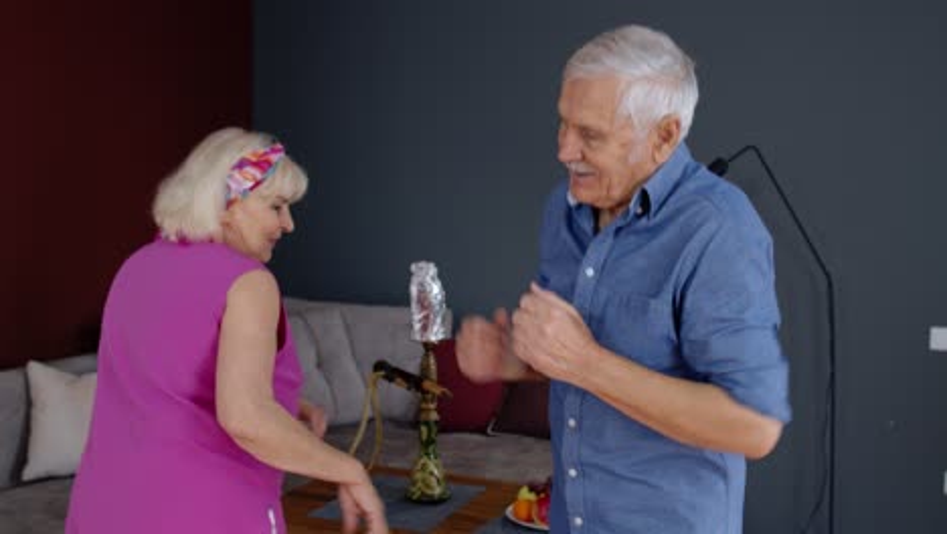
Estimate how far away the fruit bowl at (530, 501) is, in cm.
231.8
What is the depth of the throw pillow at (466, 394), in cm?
410.5
